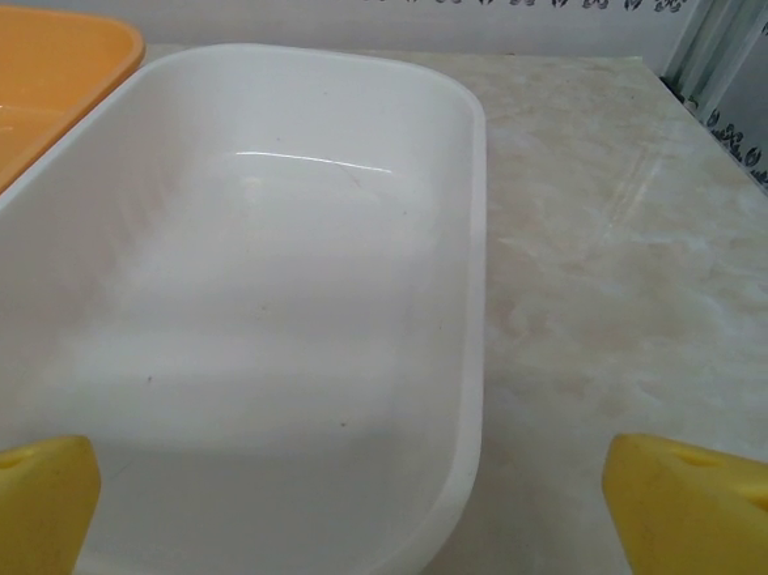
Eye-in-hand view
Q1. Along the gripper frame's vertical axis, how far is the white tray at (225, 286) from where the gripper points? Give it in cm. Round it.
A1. down: 4 cm

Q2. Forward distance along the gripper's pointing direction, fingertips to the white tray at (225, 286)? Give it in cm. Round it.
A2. roughly 14 cm

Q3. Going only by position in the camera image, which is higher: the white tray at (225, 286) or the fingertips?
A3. the white tray at (225, 286)

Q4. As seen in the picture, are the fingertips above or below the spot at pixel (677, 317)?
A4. below

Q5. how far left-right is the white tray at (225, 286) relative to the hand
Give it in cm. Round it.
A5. left: 6 cm

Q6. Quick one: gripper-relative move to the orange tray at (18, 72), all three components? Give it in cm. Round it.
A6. left: 20 cm, up: 4 cm, forward: 26 cm

